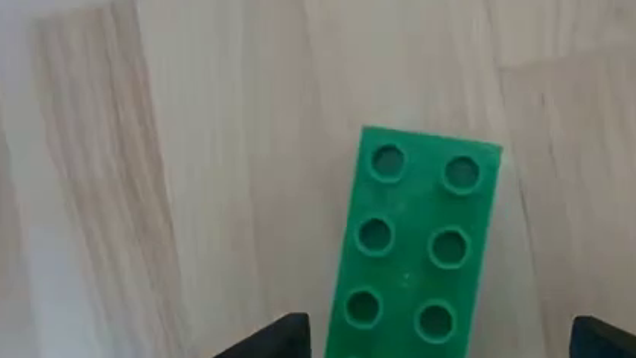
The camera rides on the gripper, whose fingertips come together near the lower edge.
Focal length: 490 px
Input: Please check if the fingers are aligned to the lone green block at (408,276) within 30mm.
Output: Yes.
